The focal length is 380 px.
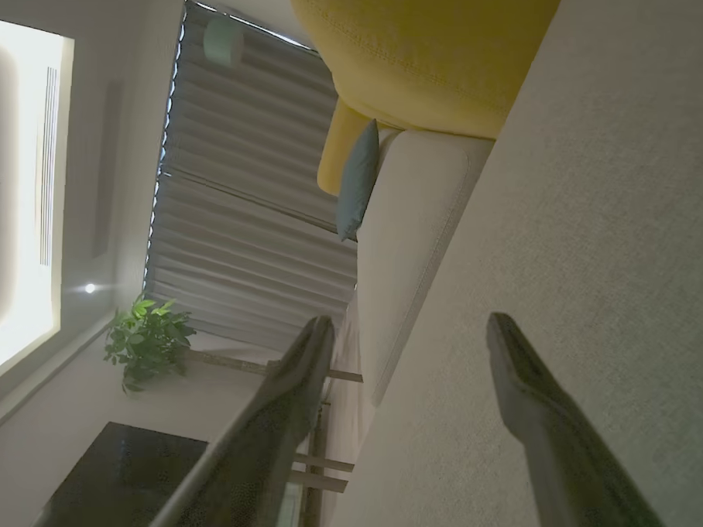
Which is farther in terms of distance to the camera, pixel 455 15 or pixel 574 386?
pixel 455 15

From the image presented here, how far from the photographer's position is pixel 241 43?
3069 mm

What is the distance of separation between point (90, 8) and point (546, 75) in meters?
3.494

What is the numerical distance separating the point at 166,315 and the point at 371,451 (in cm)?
360.0

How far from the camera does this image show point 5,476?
8.179ft

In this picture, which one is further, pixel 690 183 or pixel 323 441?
pixel 323 441

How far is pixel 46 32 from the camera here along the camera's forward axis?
253.5 centimetres

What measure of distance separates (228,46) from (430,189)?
289.2cm

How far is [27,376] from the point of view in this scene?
126.11 inches

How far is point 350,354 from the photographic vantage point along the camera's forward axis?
3.162 metres

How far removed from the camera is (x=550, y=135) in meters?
0.273

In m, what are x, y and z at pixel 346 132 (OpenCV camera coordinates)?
(-0.026, -0.929, 2.836)

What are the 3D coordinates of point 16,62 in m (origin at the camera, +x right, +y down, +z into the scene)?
(-2.004, -1.207, 2.564)

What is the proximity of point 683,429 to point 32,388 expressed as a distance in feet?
13.276

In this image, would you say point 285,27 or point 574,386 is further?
point 285,27

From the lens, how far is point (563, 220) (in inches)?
8.70

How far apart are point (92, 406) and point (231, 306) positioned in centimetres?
154.6

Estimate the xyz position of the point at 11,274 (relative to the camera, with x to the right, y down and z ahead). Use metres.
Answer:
(-2.494, 0.087, 3.074)

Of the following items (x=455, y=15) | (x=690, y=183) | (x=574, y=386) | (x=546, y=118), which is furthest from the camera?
(x=455, y=15)

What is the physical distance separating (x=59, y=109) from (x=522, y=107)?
134.26 inches

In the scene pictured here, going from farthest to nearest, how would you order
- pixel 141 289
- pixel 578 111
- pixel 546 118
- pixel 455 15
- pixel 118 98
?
pixel 141 289, pixel 118 98, pixel 455 15, pixel 546 118, pixel 578 111

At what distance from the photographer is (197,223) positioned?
4048 millimetres

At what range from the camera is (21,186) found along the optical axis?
293.7cm
